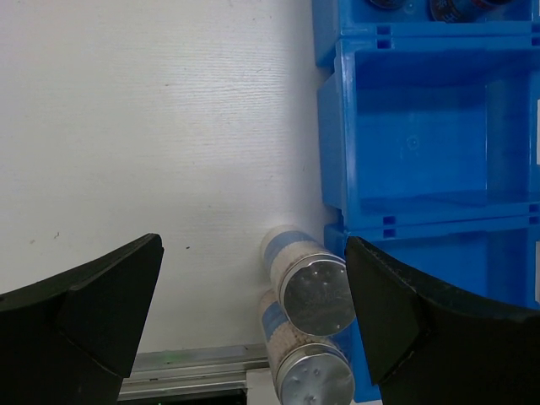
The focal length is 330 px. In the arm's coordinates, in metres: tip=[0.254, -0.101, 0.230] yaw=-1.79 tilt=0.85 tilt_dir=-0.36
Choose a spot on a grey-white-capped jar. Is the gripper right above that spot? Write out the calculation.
Grey-white-capped jar: pixel (308, 276)
Going straight down, the gripper lands at: (229, 210)
Offset right in the image ≈ 0.048 m
Offset up in the image ≈ -0.036 m
Image right, in the arm's axes = (cos(yaw), sin(yaw)) = (cos(-1.79), sin(-1.79)) = (-0.217, -0.976)
Image up, in the arm's axes = (-sin(yaw), cos(yaw)) = (0.976, -0.217)
Move = offset right · image right + offset up · image up = 0.048 · (-0.217, -0.976) + (-0.036) · (0.976, -0.217) = (-0.046, -0.039) m
New position = tip + move = (0.254, -0.101) + (-0.046, -0.039) = (0.208, -0.140) m
Length of the move = √((-0.046)² + (-0.039)²) = 0.060 m
Lined up (within 0.02 m)? 0.060 ≥ 0.02, so no
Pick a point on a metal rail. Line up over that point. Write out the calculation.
Metal rail: pixel (162, 375)
Going straight down, the gripper lands at: (229, 210)
Offset right in the image ≈ -0.078 m
Offset up in the image ≈ -0.192 m
Image right, in the arm's axes = (cos(yaw), sin(yaw)) = (cos(-1.79), sin(-1.79)) = (-0.217, -0.976)
Image up, in the arm's axes = (-sin(yaw), cos(yaw)) = (0.976, -0.217)
Move = offset right · image right + offset up · image up = -0.078 · (-0.217, -0.976) + (-0.192) · (0.976, -0.217) = (-0.170, 0.118) m
New position = tip + move = (0.254, -0.101) + (-0.170, 0.118) = (0.084, 0.017) m
Length of the move = √((-0.170)² + 0.118²) = 0.207 m
Lined up before the move (within 0.02 m)? 0.207 ≥ 0.02, so no
